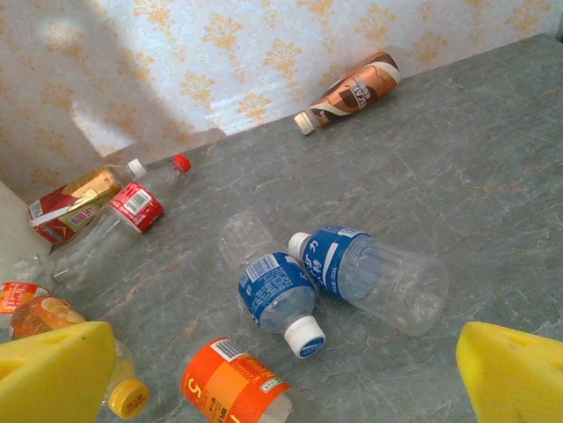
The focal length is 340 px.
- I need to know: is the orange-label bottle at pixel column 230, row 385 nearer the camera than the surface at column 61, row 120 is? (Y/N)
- Y
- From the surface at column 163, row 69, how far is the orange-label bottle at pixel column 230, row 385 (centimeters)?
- 46 centimeters
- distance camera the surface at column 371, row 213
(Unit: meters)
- 0.40 meters
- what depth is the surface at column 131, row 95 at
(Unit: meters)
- 0.55 meters
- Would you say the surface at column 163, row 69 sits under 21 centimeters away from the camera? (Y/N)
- N
